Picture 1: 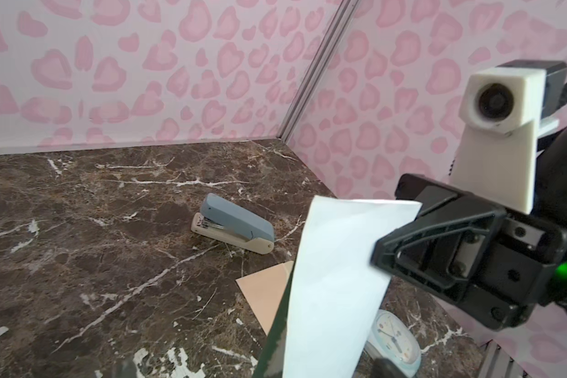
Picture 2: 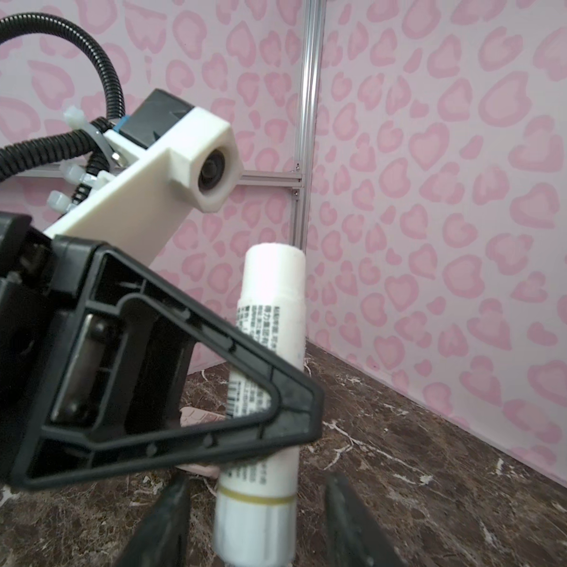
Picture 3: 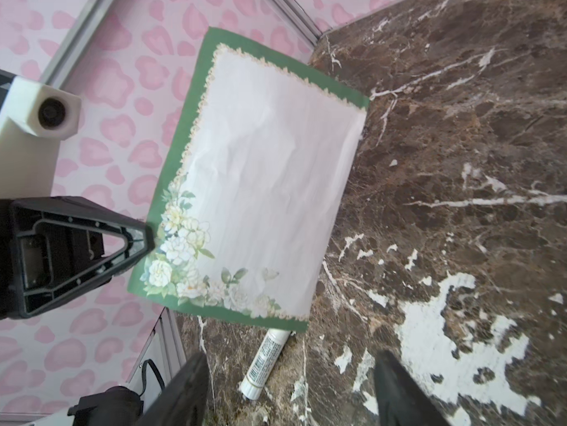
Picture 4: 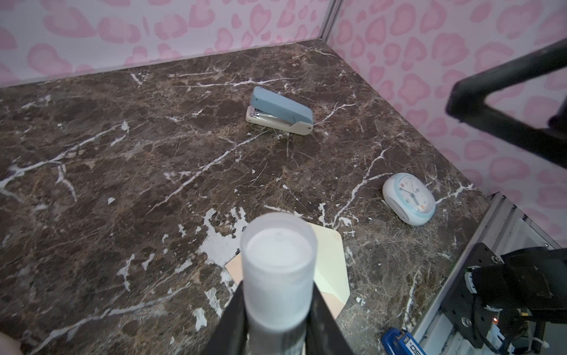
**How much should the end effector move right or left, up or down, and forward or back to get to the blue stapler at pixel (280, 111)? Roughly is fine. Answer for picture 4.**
right 16 millimeters, up 15 millimeters, forward 371 millimeters

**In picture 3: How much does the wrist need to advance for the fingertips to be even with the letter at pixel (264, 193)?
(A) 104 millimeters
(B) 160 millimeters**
A

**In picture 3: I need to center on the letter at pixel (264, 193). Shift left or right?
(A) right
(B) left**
B

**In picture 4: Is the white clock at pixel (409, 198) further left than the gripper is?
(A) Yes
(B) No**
B

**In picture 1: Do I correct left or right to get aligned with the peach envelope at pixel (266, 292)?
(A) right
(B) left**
A

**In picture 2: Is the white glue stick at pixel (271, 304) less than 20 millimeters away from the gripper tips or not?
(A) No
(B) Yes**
A

